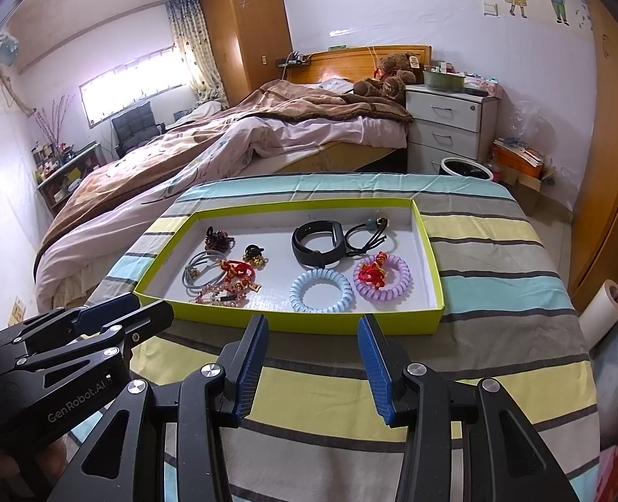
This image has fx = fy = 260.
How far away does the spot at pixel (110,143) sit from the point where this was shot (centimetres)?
190.8 cm.

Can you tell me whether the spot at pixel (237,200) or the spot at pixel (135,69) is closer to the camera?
The spot at pixel (237,200).

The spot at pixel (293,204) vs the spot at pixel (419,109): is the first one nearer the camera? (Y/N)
Y.

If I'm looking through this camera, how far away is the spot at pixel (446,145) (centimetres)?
103.4 cm.

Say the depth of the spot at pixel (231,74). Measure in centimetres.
206.3 cm.

